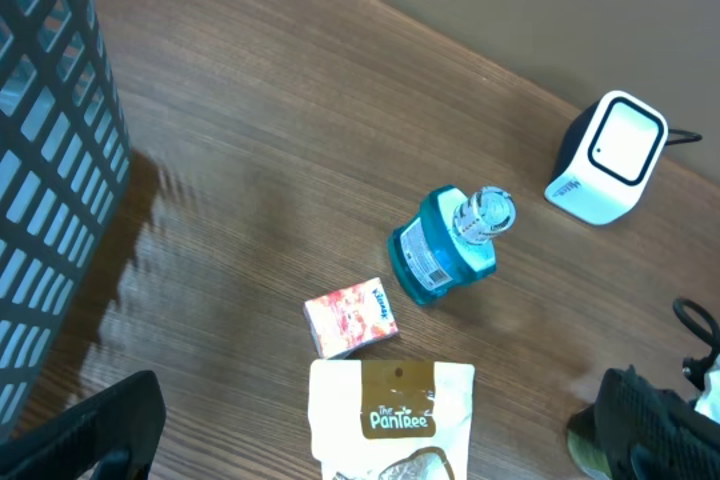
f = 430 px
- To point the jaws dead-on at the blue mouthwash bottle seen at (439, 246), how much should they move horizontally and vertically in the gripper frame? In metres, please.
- Right: 0.043 metres; down: 0.073 metres
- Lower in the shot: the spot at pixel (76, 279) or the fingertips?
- The fingertips
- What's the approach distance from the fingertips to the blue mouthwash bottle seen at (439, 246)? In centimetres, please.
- 21.7 centimetres
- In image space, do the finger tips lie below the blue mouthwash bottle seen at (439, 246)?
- Yes
